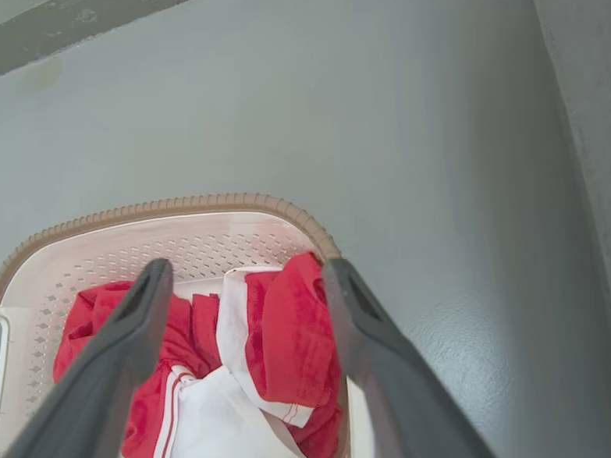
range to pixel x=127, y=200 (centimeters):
42.8
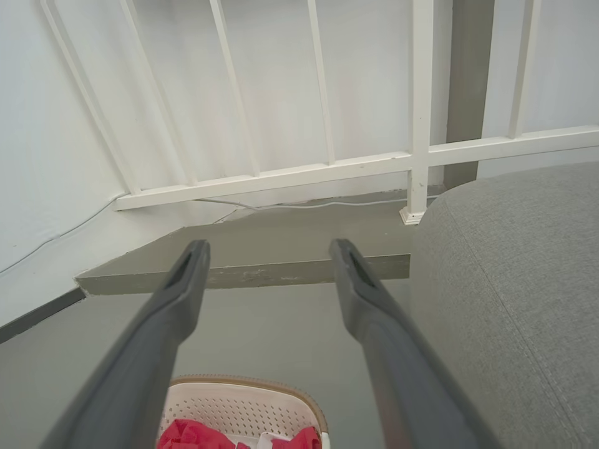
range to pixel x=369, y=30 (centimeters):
82.3
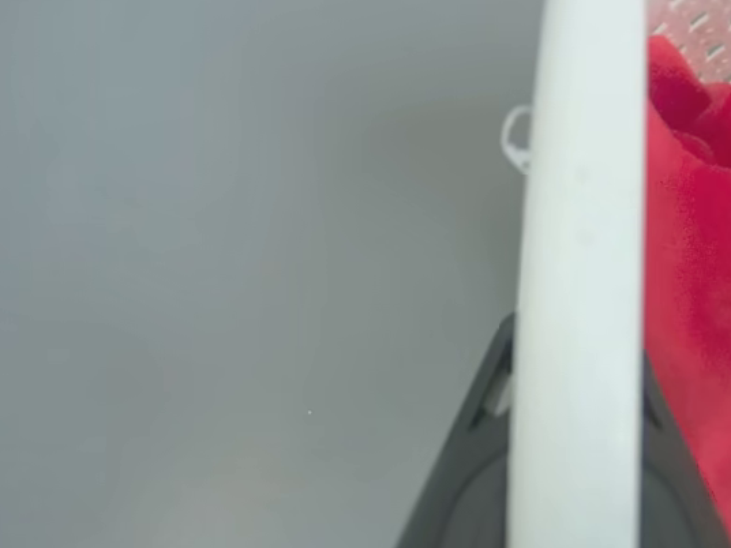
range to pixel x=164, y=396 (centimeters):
26.3
